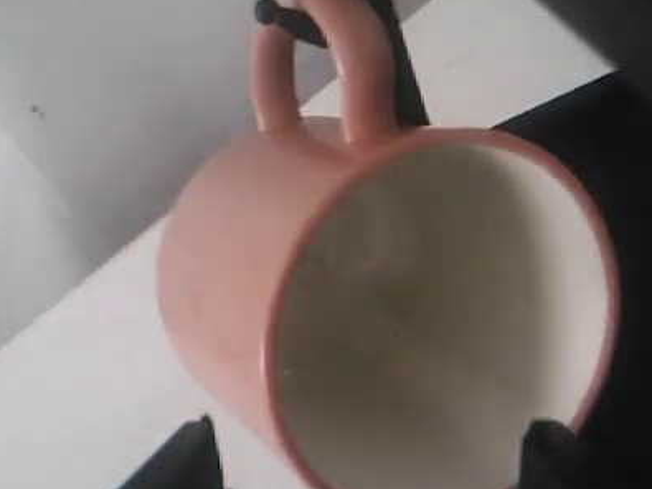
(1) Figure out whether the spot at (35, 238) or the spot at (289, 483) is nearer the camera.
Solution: spot at (289, 483)
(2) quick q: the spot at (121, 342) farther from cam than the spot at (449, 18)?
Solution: No.
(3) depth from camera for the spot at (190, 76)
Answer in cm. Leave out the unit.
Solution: 68.0
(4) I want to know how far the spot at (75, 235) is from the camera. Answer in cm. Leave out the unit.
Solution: 67.5
